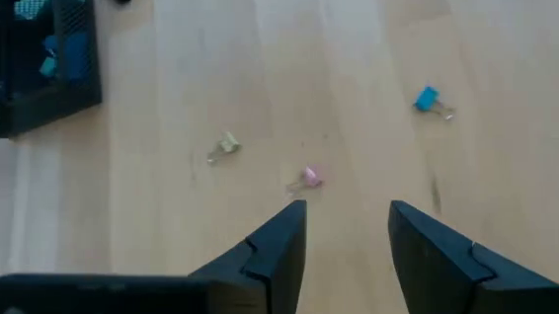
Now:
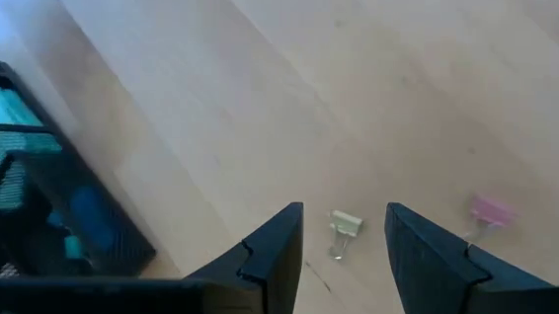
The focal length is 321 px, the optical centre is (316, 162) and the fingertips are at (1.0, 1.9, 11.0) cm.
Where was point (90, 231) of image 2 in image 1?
[67, 62]
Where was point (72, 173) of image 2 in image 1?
[82, 19]
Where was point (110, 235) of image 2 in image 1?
[78, 71]
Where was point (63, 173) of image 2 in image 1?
[76, 16]
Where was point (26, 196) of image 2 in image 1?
[40, 15]
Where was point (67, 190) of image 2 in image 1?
[72, 28]
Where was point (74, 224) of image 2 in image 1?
[60, 52]
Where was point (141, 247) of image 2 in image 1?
[94, 90]
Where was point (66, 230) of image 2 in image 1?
[51, 54]
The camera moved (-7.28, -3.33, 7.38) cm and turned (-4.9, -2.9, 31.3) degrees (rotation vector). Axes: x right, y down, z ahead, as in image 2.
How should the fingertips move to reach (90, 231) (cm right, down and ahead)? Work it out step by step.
Same point in image 1: (67, 62)
Lens distortion: small
Without the rotation = (67, 62) rotated by (4.9, 2.9, -31.3) degrees = (67, 175)
Shift in y = 175 − 231 = -56 px
Pixels from centre = 175 − 162 = 13 px
Depth = (focal length × move down − pixels from centre × move ahead) ÷ shift = (321 × (-3.33) − 13 × 7.38) ÷ (-56) = (-1068.93 − 95.94) ÷ (-56) = -1164.87 ÷ (-56) = 20.8 cm
Right of the camera ≈ -14.9 cm
Down from the camera ≈ 4.6 cm
From the fingertips = (right, down, depth) − fingertips = (-14.9, 4.6, 20.8) − (1.0, 1.9, 11.0) = (-15.9, 2.7, 9.8) cm
If I closed now, would that point be between the fingertips? no
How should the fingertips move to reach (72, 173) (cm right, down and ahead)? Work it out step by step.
Same point in image 1: (82, 19)
Lens distortion: small
Without the rotation = (82, 19) rotated by (4.9, 2.9, -31.3) degrees = (54, 131)
Shift in y = 131 − 173 = -42 px
Pixels from centre = 131 − 162 = -31 px
Depth = (focal length × move down − pixels from centre × move ahead) ÷ shift = (321 × (-3.33) − (-31) × 7.38) ÷ (-42) = (-1068.93 − (-228.78)) ÷ (-42) = -840.15 ÷ (-42) = 20.0 cm
Right of the camera ≈ -15.4 cm
Down from the camera ≈ 0.7 cm
From the fingertips = (right, down, depth) − fingertips = (-15.4, 0.7, 20.0) − (1.0, 1.9, 11.0) = (-16.4, -1.2, 9.0) cm
If I closed now, would that point be between the fingertips? no
